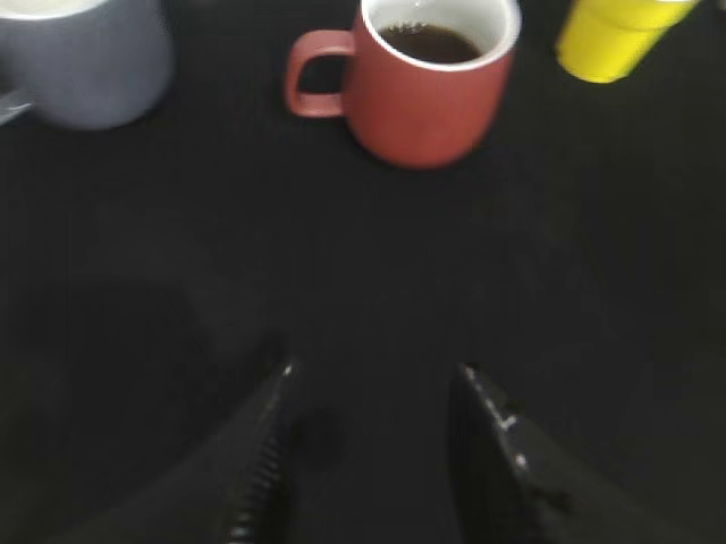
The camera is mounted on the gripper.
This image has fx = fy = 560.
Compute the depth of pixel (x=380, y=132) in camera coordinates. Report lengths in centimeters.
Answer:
29.0 centimeters.
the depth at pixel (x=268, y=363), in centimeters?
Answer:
26.9 centimeters.
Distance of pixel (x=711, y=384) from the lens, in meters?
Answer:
0.284 meters.
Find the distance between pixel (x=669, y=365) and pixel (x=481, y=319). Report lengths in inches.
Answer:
3.8 inches.
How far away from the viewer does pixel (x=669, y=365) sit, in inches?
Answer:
11.3 inches.
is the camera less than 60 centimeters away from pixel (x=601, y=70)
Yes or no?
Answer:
Yes.
